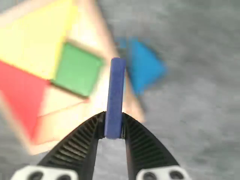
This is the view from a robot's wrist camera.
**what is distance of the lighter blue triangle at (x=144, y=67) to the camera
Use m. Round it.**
About 0.14m.

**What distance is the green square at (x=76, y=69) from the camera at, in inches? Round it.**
About 6in.

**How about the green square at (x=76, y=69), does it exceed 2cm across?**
Yes.

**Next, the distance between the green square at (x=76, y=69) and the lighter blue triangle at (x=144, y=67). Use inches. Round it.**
About 2in.

